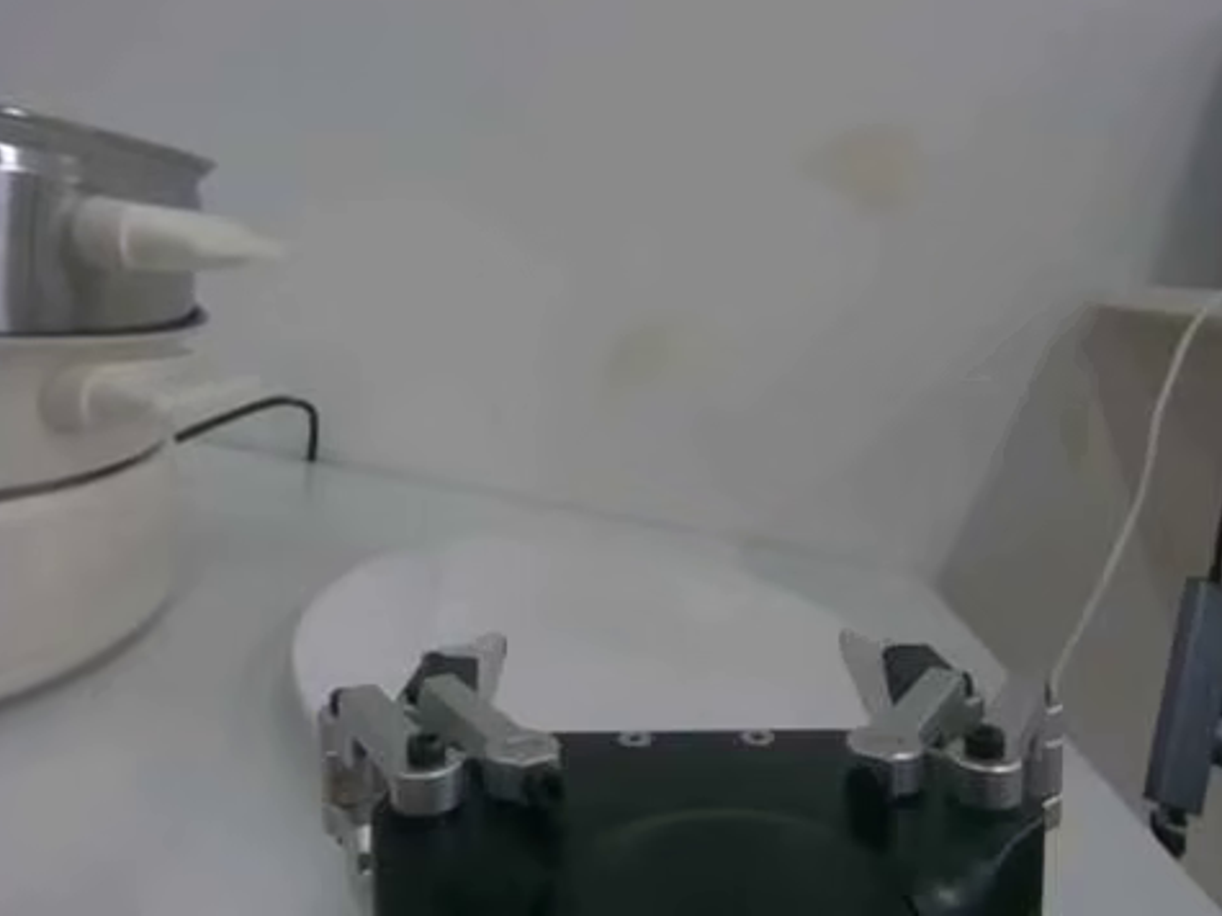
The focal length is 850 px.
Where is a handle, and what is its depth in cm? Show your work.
Position in the image: (129, 238)
Edge pixels: (71, 228), (270, 259)
Size in the image = √((270 − 71)² + (259 − 228)²) = 201 px
Actual size ≈ 7.6 cm
Distance = focal length × actual size ÷ size in the image = 850 × 7.6 ÷ 201 = 32.1 cm
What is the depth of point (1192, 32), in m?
0.661
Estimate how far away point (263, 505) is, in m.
0.597
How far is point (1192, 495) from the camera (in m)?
0.711
